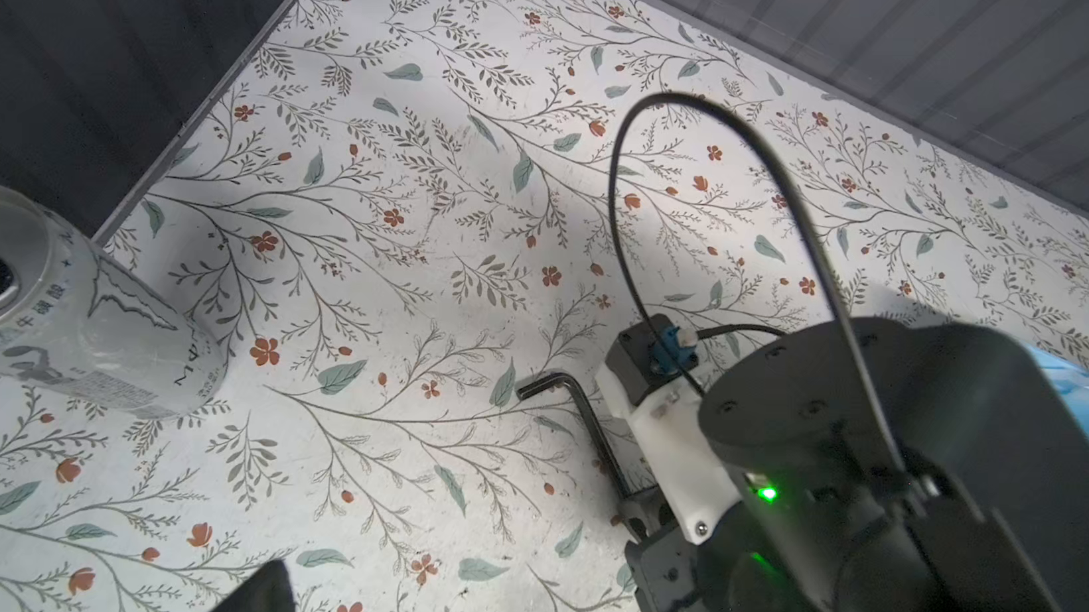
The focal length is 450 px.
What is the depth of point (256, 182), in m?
0.330
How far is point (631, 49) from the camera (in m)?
0.449
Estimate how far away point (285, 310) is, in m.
0.305
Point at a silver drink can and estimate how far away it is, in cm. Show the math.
Pixel: (31, 317)
Edges: (22, 382), (71, 224)
Apparent size = √((71 - 22)² + (382 - 224)²) = 165 px
True size ≈ 5.8 cm
Distance = focal length · true size / apparent size = 450 · 5.8 / 165 = 15.8 cm
